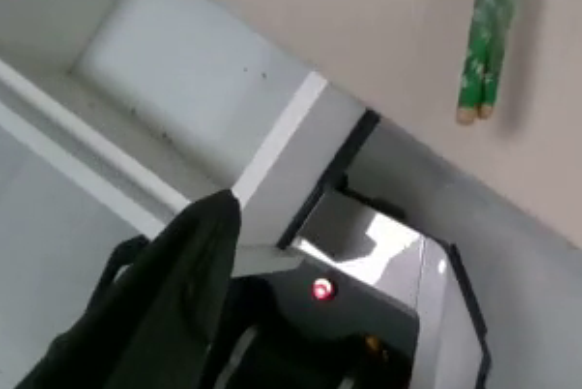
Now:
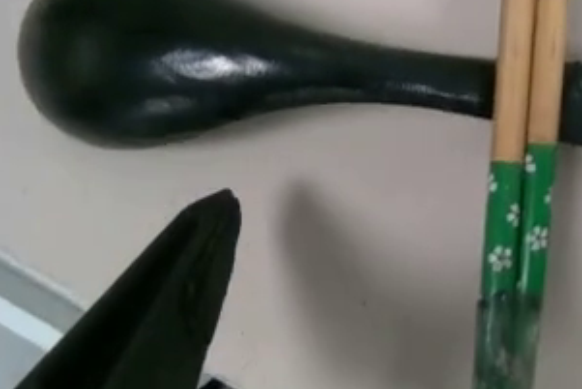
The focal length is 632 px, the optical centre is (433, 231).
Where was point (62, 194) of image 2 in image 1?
out of view
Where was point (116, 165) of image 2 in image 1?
out of view
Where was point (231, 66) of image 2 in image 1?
out of view
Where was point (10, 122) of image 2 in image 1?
out of view
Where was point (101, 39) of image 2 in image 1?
out of view
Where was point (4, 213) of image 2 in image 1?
out of view
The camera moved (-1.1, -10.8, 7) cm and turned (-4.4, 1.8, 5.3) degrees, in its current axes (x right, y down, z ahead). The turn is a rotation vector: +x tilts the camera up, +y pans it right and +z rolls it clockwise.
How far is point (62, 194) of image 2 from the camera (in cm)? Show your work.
In image 1: out of view, so can't triangulate
Depth by eye ≈ 15.0 cm
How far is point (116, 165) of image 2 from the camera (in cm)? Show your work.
In image 1: out of view, so can't triangulate
Depth by eye ≈ 14.8 cm
